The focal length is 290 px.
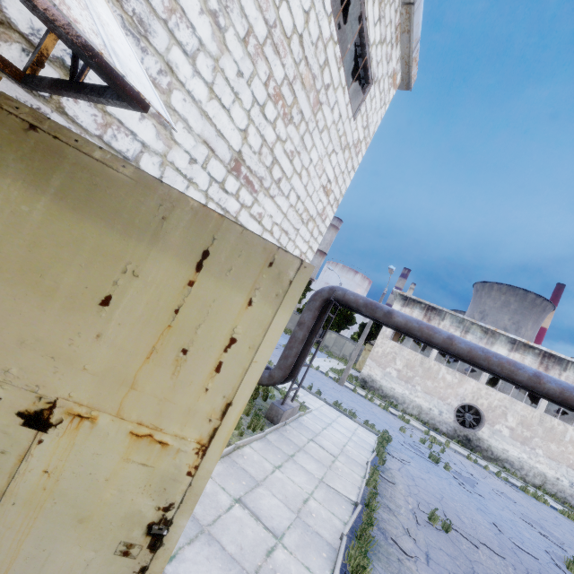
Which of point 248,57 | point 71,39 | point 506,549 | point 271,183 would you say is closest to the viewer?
point 71,39

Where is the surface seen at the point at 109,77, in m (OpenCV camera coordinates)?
(-0.81, -0.96, 1.32)

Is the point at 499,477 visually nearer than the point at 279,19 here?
No

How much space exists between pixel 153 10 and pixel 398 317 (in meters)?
9.01

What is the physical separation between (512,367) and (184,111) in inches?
384

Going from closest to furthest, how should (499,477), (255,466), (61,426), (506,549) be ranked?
(61,426) < (255,466) < (506,549) < (499,477)

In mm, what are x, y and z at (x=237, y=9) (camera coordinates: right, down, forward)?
(-570, -3181, 3289)

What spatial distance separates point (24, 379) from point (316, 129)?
5664 millimetres

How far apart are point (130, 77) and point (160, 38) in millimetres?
2104

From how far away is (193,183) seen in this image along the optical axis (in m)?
3.71

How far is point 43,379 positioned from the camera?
208cm

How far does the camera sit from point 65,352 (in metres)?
2.11

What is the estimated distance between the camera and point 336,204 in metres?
7.80

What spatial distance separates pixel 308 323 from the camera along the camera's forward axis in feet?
34.3

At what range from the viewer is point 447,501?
35.5 feet

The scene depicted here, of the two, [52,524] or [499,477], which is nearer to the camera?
[52,524]

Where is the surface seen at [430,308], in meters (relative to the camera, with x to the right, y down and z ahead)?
(13.42, 1.96, 26.75)

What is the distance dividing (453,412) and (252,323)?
28.0 meters

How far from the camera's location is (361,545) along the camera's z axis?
5.50m

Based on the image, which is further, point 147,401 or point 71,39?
point 147,401

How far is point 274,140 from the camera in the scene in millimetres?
4691

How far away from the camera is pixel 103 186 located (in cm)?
210

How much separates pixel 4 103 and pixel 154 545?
347 cm
